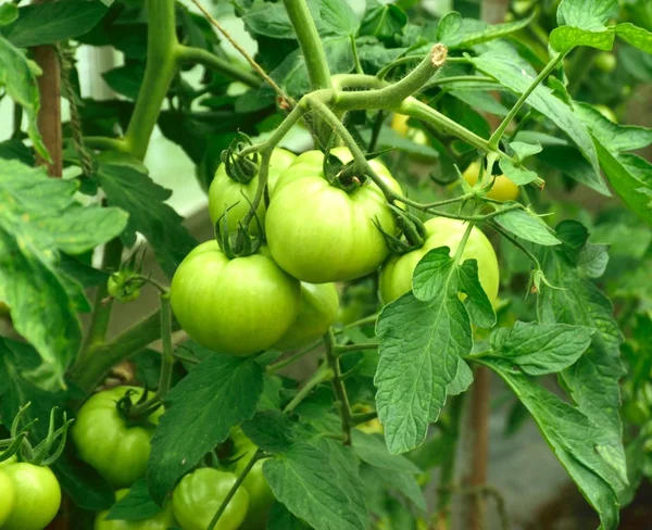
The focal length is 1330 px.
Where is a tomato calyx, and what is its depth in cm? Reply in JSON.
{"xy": [238, 237], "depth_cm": 73.5}
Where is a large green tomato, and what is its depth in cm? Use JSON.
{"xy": [327, 222], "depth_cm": 69.8}
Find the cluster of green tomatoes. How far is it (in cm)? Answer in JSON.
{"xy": [301, 255], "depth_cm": 70.3}
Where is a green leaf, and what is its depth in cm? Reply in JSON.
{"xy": [419, 351], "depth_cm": 69.9}
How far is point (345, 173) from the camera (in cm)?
70.8
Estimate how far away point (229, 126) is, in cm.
104.3
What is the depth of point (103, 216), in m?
0.613
